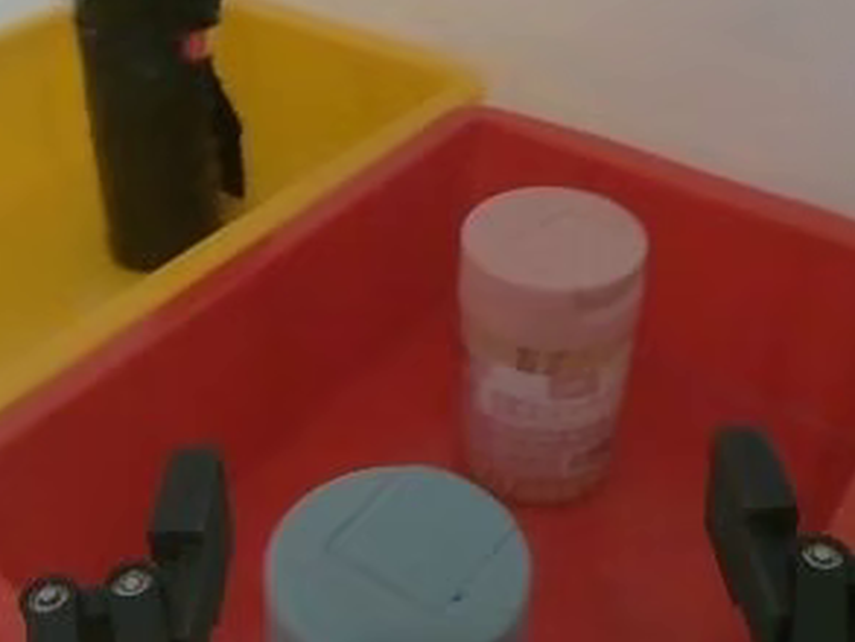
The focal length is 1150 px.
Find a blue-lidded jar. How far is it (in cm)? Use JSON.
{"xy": [398, 582], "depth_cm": 20.7}
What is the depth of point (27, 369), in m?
0.277
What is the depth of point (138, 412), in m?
0.292
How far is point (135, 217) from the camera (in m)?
0.411
